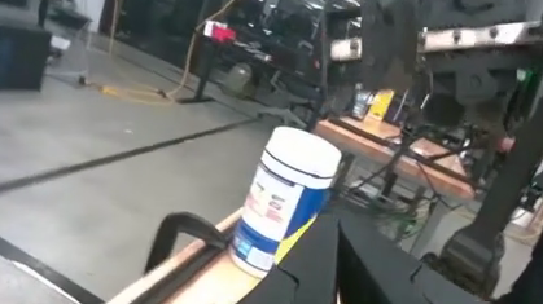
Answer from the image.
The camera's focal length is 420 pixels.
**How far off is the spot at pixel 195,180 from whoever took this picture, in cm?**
296.1

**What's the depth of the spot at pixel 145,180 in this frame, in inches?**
107.3

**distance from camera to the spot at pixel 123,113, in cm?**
373.2

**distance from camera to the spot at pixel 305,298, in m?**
0.063

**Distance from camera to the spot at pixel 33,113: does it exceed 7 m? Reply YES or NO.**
NO

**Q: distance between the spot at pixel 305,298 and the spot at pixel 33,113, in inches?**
136.9

